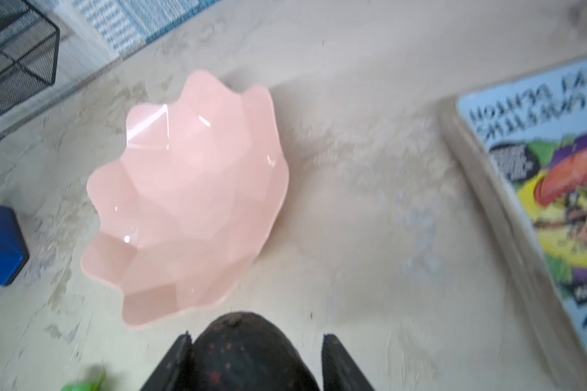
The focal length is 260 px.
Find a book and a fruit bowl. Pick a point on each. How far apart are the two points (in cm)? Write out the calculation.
Book: pixel (560, 188), depth ≈ 17.1 cm
Fruit bowl: pixel (188, 188), depth ≈ 33.7 cm
Offset in the image plane ≈ 29.3 cm
Depth offset = 33.7 - 17.1 = 16.6 cm
Total distance = sqrt(offset in the image plane^2 + depth offset^2) = sqrt(29.3^2 + 16.6^2) = 33.7 cm
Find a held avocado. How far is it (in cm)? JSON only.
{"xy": [243, 362], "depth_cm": 7.3}
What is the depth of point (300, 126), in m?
0.302
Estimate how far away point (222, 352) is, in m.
0.076
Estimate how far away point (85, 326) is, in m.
0.341
